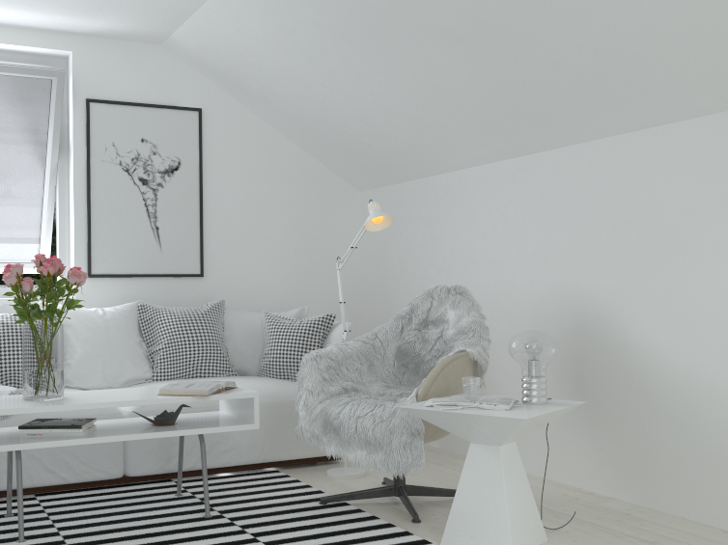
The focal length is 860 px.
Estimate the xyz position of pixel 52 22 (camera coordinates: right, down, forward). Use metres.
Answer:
(-1.77, -1.42, 4.80)

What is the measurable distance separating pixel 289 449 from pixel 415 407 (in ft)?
5.03

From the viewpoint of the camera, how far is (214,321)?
490 centimetres

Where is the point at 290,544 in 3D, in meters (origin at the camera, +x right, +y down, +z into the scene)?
(-0.28, 1.01, 3.17)

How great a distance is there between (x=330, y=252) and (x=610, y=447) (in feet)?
8.25

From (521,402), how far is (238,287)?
2683 millimetres

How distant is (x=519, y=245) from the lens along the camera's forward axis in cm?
447

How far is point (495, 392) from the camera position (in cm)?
464

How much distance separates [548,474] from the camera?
14.0 ft

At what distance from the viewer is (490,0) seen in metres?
3.44

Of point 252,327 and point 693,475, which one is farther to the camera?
point 252,327

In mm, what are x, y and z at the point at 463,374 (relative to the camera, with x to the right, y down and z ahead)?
(420, 432, 3638)

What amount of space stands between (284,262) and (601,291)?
2341mm

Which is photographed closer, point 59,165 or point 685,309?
point 685,309

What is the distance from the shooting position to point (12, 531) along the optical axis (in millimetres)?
3314

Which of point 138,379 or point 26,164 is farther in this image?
point 26,164

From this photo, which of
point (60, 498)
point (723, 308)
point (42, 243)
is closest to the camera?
point (723, 308)

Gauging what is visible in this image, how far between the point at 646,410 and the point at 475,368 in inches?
30.5

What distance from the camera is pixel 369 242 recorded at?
585cm

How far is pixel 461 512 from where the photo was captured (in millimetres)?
3149

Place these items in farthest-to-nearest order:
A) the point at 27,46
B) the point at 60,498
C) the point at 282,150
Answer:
the point at 282,150, the point at 27,46, the point at 60,498

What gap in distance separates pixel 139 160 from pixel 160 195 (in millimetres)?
246

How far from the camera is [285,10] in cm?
423
